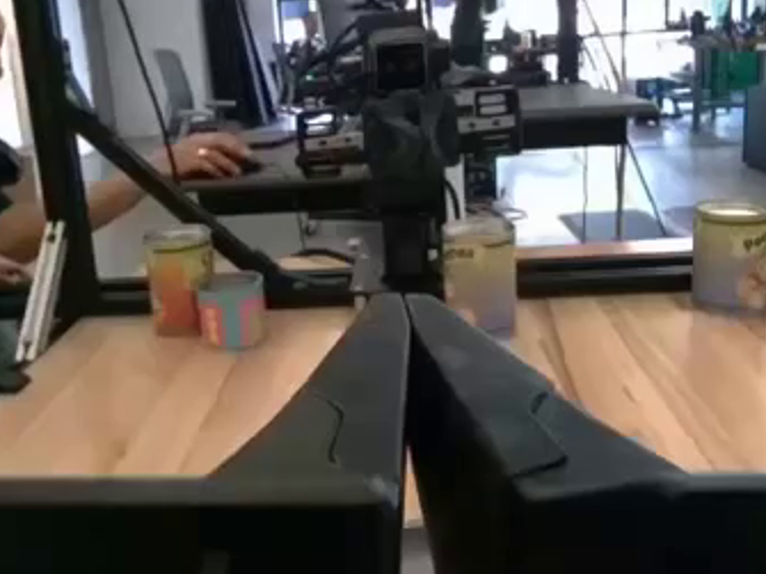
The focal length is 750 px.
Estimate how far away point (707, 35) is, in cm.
517.1
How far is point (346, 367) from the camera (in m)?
0.081
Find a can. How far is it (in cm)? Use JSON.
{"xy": [735, 222], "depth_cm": 66.6}
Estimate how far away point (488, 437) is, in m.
0.068
